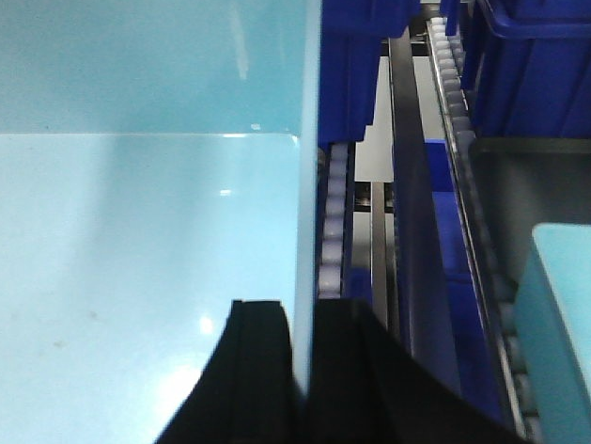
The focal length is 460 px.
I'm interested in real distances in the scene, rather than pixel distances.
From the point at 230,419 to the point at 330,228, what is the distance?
445 millimetres

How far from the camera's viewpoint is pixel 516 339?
0.409 metres

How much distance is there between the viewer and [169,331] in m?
0.216

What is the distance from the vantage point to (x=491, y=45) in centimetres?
53.7

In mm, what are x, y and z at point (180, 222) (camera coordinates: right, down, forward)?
(-53, 0, 217)

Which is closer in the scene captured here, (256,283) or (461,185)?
(256,283)

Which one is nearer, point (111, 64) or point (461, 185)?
point (111, 64)

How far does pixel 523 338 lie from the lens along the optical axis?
395 mm

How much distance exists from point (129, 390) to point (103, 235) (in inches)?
2.80

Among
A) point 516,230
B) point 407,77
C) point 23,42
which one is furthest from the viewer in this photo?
point 407,77

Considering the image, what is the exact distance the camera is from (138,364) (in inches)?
8.53

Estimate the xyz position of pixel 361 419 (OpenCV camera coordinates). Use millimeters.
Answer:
(11, 32, 76)

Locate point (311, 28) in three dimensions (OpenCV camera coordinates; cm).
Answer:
(0.6, -6.9, 16.5)

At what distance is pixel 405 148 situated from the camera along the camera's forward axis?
59.1 centimetres

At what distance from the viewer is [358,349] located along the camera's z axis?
0.094m

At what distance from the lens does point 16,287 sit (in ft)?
0.713

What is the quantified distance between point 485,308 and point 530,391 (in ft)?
0.294

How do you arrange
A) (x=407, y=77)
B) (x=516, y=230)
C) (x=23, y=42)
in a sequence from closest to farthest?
(x=23, y=42) < (x=516, y=230) < (x=407, y=77)

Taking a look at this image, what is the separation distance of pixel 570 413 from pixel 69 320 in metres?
0.303

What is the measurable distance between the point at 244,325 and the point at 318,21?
0.369ft

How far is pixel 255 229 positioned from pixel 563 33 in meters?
0.416

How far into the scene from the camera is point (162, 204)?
219 mm
